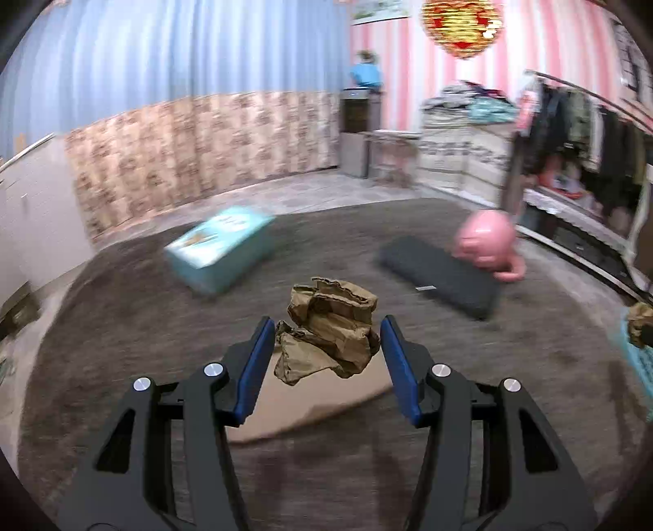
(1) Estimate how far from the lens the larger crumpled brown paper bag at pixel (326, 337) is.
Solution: 0.12 metres
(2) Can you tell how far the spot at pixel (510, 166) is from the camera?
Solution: 1.46 metres
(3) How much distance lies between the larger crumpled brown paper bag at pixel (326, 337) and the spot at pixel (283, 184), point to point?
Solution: 2.45 metres
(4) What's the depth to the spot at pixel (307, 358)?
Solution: 0.11 metres
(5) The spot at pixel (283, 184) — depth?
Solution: 2.40 metres
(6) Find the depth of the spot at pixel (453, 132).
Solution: 1.62 metres
